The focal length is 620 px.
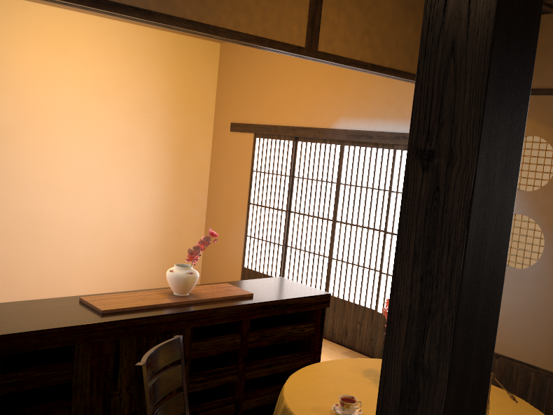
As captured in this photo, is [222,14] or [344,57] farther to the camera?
[344,57]

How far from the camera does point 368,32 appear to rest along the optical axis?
4.10 m

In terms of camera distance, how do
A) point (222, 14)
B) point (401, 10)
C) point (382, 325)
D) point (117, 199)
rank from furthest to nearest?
1. point (117, 199)
2. point (382, 325)
3. point (401, 10)
4. point (222, 14)

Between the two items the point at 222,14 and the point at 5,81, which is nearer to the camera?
the point at 222,14

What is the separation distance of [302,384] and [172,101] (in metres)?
4.80

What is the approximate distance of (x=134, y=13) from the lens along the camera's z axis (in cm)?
297

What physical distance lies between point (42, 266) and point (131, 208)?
46.5 inches

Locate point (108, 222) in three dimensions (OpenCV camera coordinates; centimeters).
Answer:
(-189, 17, 692)

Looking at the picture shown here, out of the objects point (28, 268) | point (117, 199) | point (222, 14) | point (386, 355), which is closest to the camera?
point (386, 355)

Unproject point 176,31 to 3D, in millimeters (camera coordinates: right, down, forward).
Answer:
(-1137, -2001, 7044)

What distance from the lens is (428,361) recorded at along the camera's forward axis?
2.67 ft

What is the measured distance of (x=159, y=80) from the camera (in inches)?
280

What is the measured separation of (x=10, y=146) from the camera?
6.08 metres

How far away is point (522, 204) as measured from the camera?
15.7 feet

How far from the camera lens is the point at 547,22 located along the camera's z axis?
15.2 ft

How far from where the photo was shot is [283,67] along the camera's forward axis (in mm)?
6749

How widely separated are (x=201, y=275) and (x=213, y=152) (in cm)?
156

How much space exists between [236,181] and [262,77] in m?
1.26

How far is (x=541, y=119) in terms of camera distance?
15.3 feet

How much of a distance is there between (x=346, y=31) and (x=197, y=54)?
376cm

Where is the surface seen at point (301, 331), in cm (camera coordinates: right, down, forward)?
(16, 79, 394)

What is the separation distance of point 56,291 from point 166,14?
14.4 feet

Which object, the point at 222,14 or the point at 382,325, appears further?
the point at 382,325
